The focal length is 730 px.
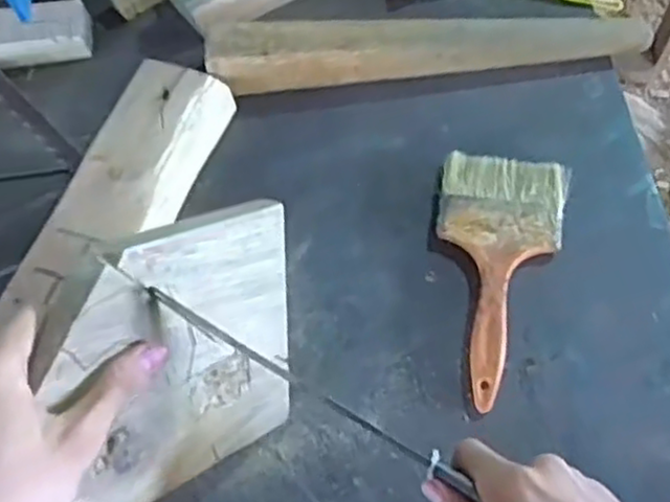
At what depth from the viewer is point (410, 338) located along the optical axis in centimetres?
51.0

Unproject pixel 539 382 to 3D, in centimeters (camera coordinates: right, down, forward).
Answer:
(13.8, 8.8, 48.5)

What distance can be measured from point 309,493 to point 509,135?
0.305m

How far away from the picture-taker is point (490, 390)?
0.479 meters

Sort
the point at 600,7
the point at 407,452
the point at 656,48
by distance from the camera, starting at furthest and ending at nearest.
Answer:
1. the point at 656,48
2. the point at 600,7
3. the point at 407,452

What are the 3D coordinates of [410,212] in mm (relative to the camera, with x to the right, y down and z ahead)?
(58, -29, 546)

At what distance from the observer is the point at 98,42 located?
65.3cm

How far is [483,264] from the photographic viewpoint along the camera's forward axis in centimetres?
51.7

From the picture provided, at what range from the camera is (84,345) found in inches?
14.41

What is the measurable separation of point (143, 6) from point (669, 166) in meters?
1.129

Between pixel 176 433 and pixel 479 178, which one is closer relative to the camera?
pixel 176 433

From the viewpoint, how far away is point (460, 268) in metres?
0.522

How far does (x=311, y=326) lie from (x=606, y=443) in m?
0.212

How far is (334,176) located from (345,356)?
143 millimetres

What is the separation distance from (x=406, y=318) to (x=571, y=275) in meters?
0.123

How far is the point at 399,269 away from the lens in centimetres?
53.3

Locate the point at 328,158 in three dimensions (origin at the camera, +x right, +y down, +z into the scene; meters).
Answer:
(-0.004, -0.074, 0.574)

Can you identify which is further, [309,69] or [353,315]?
[309,69]

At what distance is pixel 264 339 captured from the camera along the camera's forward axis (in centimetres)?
45.5

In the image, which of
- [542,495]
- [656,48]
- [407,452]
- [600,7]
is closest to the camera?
[542,495]

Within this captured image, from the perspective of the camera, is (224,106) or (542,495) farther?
(224,106)

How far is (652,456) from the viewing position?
46.0 centimetres

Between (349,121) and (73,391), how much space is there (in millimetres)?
314
